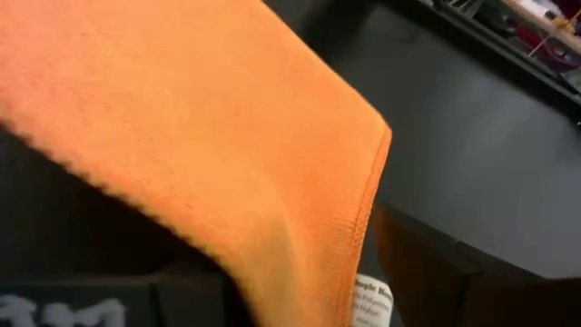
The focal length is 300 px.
Q: Could you estimate how far the orange-yellow towel at column 170, row 94 is from the fingertips of the gripper (centimetres)? Write numbers in words.
A: seven centimetres
